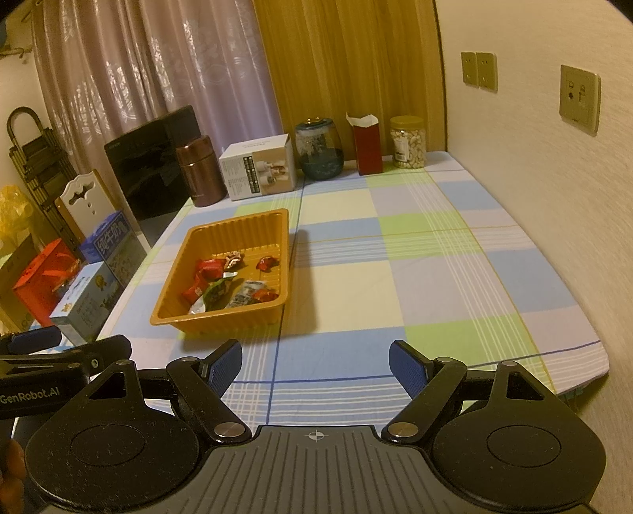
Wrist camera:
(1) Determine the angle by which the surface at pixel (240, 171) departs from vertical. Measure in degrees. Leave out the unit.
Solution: 2
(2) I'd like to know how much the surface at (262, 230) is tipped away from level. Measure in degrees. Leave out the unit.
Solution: 76
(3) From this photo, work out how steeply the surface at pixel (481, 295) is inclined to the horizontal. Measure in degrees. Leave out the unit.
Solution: 0
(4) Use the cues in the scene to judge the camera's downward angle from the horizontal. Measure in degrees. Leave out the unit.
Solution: 37
